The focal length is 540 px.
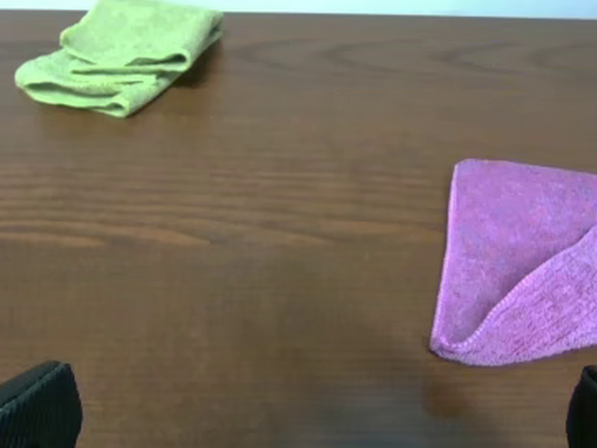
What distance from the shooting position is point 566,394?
0.259 m

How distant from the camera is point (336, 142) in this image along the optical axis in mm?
407

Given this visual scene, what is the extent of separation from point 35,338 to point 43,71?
24.9 cm

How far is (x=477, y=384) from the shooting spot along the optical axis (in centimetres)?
26.3

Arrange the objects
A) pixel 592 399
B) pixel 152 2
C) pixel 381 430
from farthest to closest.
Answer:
pixel 152 2, pixel 381 430, pixel 592 399

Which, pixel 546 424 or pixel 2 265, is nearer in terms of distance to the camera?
pixel 546 424

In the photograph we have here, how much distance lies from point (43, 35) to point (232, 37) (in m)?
0.184

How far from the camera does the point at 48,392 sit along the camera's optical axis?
0.090 meters

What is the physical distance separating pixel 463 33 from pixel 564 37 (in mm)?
112

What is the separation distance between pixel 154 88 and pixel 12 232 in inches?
6.51

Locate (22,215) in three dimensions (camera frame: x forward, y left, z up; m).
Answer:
(0.343, 0.173, 0.006)

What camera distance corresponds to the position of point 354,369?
0.880 ft

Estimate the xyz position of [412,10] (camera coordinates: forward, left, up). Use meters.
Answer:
(0.606, -0.132, 0.247)

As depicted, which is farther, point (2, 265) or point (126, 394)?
point (2, 265)

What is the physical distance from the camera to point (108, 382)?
0.262m

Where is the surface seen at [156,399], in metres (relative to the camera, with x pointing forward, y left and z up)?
(0.256, 0.066, -0.081)

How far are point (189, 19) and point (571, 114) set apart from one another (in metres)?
0.345

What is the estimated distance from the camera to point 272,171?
1.252 ft

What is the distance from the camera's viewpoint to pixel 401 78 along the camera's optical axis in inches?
19.07

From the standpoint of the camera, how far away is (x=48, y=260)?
317 millimetres

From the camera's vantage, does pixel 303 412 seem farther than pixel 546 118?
No

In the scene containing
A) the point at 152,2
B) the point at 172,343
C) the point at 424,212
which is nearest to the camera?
the point at 172,343

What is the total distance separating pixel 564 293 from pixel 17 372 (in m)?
0.292
